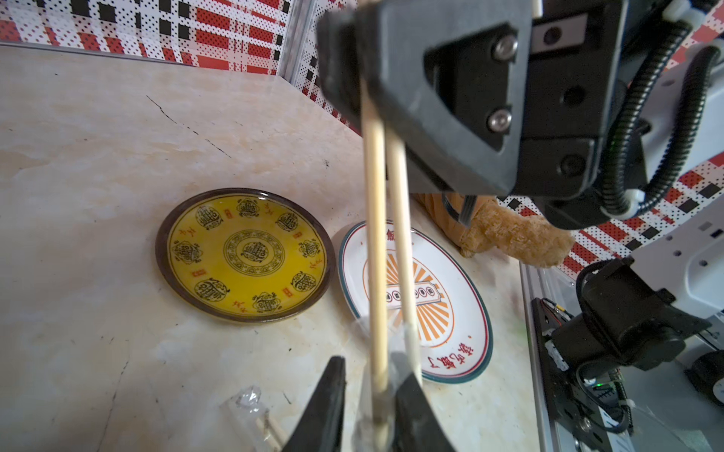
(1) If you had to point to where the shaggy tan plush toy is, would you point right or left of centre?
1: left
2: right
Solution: 2
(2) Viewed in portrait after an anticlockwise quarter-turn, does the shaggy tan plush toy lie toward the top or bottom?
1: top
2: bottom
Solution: 1
